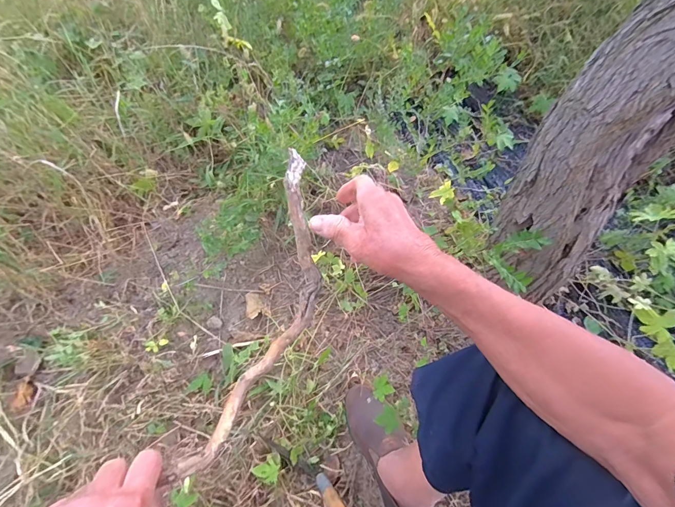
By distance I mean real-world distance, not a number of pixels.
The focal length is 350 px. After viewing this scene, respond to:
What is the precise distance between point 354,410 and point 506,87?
5.055ft

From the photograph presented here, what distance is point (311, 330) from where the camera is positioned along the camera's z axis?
90.6 cm

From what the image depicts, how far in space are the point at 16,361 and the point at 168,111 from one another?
76.1 cm

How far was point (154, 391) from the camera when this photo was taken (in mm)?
798

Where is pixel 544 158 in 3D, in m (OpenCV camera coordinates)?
(0.376, -0.173, 0.635)

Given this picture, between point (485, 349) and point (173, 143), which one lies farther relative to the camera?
point (173, 143)

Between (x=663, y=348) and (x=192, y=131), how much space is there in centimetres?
144.8

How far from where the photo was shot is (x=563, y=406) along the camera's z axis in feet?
1.016

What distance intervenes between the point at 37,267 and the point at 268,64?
914mm

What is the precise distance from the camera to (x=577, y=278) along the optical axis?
94.6cm

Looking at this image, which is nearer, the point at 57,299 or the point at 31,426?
the point at 31,426

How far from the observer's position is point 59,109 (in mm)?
1020

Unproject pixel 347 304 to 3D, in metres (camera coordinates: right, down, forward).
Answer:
(0.028, 0.135, 0.949)

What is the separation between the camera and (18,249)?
31.32 inches

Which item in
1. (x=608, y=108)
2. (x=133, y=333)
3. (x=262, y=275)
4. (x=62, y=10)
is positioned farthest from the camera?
(x=62, y=10)

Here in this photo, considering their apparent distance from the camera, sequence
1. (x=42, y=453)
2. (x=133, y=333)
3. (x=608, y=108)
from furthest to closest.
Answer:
(x=133, y=333), (x=42, y=453), (x=608, y=108)

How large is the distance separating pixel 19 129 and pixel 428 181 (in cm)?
117.6

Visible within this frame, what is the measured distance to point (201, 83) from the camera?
1123 millimetres

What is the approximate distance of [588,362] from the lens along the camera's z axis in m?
0.303

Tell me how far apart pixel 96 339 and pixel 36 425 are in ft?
0.609

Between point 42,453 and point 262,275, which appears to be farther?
point 262,275

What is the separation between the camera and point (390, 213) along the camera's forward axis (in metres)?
0.370

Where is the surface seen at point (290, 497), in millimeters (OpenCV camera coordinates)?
(-91, 472, 700)
